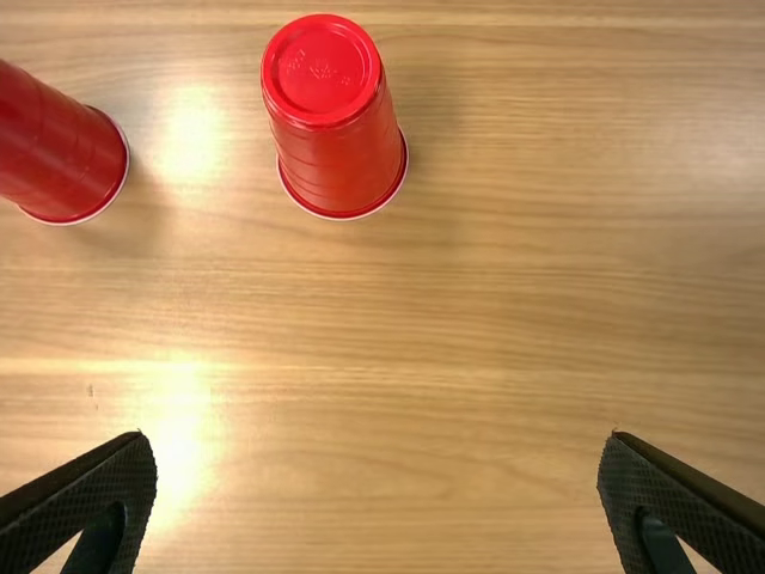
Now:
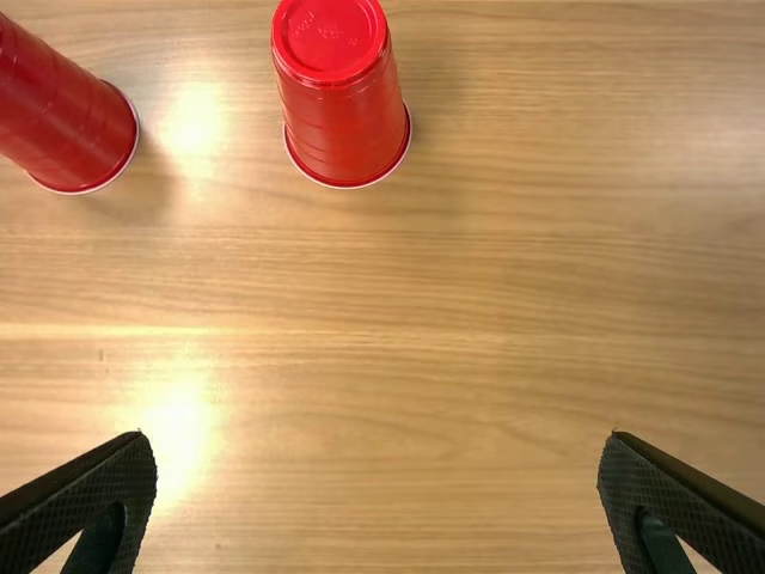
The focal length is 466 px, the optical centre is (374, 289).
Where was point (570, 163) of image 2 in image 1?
[571, 193]
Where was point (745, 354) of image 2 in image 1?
[750, 391]
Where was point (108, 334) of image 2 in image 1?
[98, 369]
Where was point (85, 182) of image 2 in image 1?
[74, 212]
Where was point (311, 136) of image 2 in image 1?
[304, 172]
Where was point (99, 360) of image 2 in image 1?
[89, 396]
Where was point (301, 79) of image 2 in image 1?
[293, 120]
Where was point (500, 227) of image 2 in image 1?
[499, 260]
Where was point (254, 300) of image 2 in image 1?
[246, 335]
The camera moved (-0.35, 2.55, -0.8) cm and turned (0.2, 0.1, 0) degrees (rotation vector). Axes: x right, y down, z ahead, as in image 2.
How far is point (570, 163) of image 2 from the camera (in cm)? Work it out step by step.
In image 1: (571, 193)
Lens distortion: small
Without the rotation = (571, 193) rotated by (-0.2, -0.1, 0) degrees = (570, 195)
Parallax in y = 195 - 163 = 32 px
Pixels from centre = 195 - 289 = -94 px
Depth = (focal length * move down - pixels from centre * move ahead) / parallax = (466 * 2.55 - (-94) * (-0.8)) / 32 = (1188.3 - 75.2) / 32 = 1113.1 / 32 = 34.8 cm
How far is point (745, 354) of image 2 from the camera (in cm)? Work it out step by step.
In image 1: (750, 391)
Lens distortion: small
Without the rotation = (750, 391) rotated by (-0.2, -0.1, 0) degrees = (749, 393)
Parallax in y = 393 - 354 = 39 px
Pixels from centre = 393 - 289 = 104 px
Depth = (focal length * move down - pixels from centre * move ahead) / parallax = (466 * 2.55 - 104 * (-0.8)) / 39 = (1188.3 - (-83.2)) / 39 = 1271.5 / 39 = 32.6 cm
